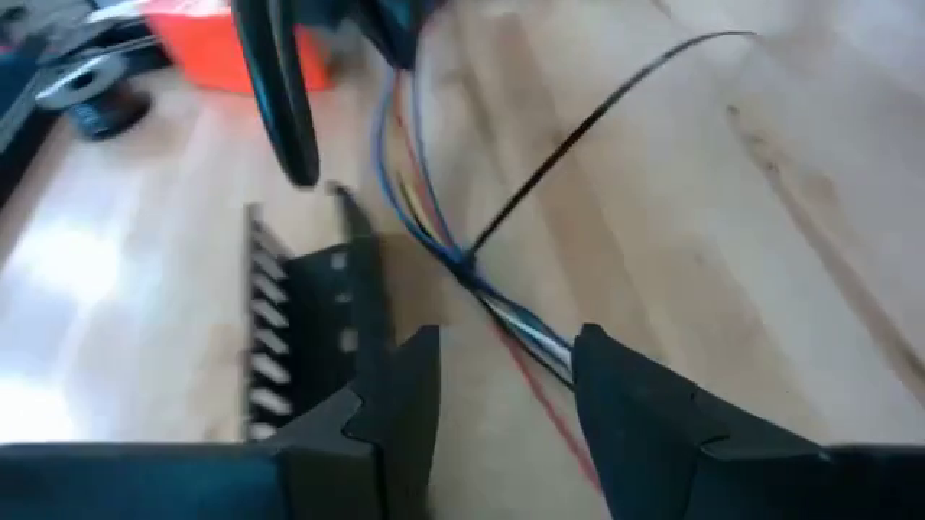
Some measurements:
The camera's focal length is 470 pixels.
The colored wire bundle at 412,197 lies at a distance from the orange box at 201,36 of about 21.7 centimetres.
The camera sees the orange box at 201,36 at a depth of 33.9 centimetres.
